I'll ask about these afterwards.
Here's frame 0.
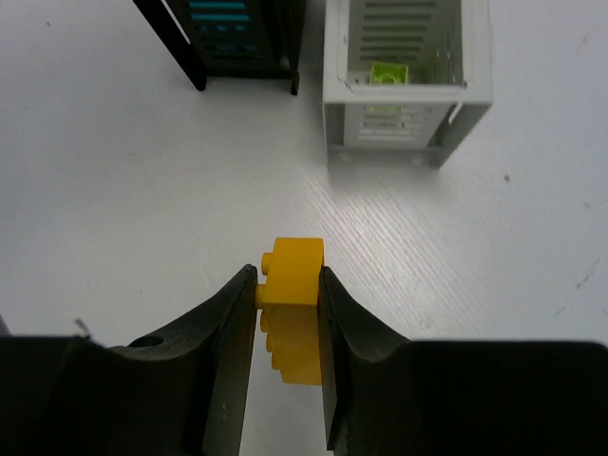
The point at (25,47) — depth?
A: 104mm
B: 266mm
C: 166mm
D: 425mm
D
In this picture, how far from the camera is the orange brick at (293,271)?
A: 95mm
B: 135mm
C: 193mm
B
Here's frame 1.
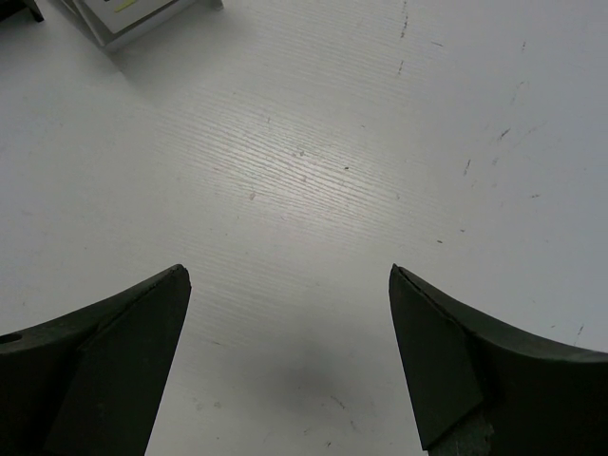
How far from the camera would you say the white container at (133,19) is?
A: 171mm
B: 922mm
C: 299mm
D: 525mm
C
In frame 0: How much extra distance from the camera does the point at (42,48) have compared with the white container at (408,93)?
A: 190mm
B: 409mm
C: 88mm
A
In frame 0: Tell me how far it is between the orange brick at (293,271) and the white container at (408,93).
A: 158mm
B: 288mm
A
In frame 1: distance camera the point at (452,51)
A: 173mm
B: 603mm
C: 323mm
C
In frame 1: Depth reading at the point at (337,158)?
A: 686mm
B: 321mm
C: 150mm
B
